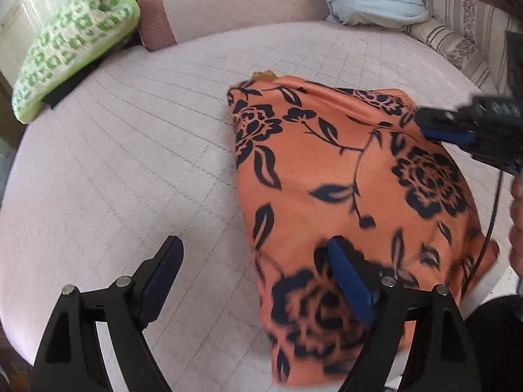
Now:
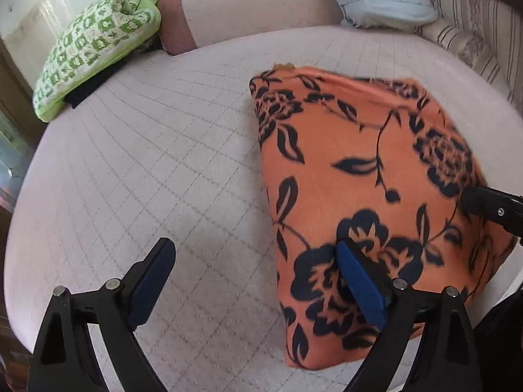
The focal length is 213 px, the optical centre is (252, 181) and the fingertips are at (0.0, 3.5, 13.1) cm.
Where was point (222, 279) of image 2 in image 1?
[203, 299]
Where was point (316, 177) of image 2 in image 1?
[293, 205]
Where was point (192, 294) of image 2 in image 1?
[176, 312]
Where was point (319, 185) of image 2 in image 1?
[295, 213]
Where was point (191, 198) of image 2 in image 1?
[169, 215]
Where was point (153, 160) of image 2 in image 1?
[130, 171]
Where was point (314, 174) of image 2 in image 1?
[290, 201]
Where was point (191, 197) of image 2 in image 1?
[169, 214]
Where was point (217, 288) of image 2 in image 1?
[200, 307]
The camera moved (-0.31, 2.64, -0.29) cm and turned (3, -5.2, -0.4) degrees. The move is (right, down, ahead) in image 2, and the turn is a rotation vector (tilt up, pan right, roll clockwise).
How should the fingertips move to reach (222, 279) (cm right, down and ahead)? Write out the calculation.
Match in image 1: (203, 299)
Lens distortion: too large to triangulate
Estimated depth ≈ 15.3 cm
Right of the camera ≈ -2.4 cm
Down from the camera ≈ 7.8 cm
Offset = (right, down, depth) - fingertips = (-2.4, 7.8, 15.3) - (0.0, 3.5, 13.1) = (-2.4, 4.3, 2.2) cm
Between the fingers? no
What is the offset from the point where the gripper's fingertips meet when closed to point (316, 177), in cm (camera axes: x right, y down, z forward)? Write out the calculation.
Match in image 1: (293, 205)
Lens distortion: small
Without the rotation = (293, 205) rotated by (-3, 5.2, 0.4) degrees = (314, 217)
Parallax in y = 217 - 177 = 40 px
Pixels from centre = 217 - 181 = 36 px
Depth = (focal length * move down - pixels from centre * move ahead) / parallax = (213 * 2.64 - 36 * (-0.29)) / 40 = (562.32 - (-10.44)) / 40 = 572.76 / 40 = 14.3 cm
Right of the camera = (x - centre x) * depth / focal length = (316 - 252) * 14.3 / 213 = 4.3 cm
Down from the camera = (y - centre y) * depth / focal length = (177 - 181) * 14.3 / 213 = -0.3 cm
Offset = (right, down, depth) - fingertips = (4.3, -0.3, 14.3) - (0.0, 3.5, 13.1) = (4.3, -3.8, 1.2) cm
Between the fingers? no
